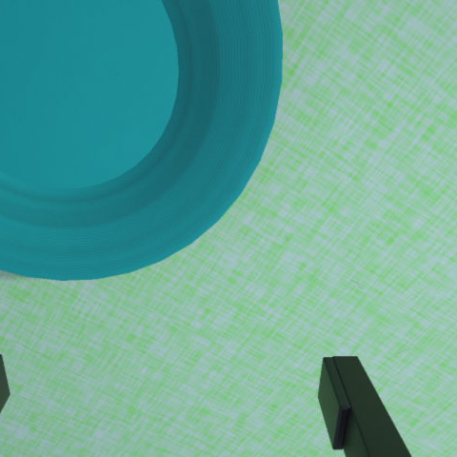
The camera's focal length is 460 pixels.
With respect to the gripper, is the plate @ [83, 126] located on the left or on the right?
Left

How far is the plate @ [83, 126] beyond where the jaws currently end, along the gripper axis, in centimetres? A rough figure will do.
Approximately 10 cm

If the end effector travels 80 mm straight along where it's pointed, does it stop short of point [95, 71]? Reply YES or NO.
YES

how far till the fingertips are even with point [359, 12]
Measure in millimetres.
Approximately 106 mm

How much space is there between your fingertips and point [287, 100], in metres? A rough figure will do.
Approximately 0.12 m

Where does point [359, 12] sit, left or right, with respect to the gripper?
Right

